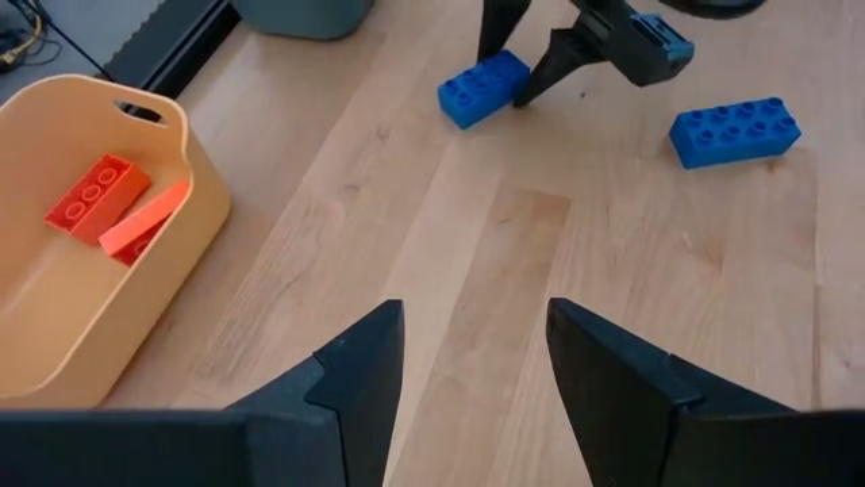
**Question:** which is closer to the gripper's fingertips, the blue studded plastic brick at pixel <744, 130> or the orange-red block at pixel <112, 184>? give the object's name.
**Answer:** blue studded plastic brick

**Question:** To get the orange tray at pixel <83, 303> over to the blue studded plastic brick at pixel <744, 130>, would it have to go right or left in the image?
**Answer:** right

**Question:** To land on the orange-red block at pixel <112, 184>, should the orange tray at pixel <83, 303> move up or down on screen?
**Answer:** up

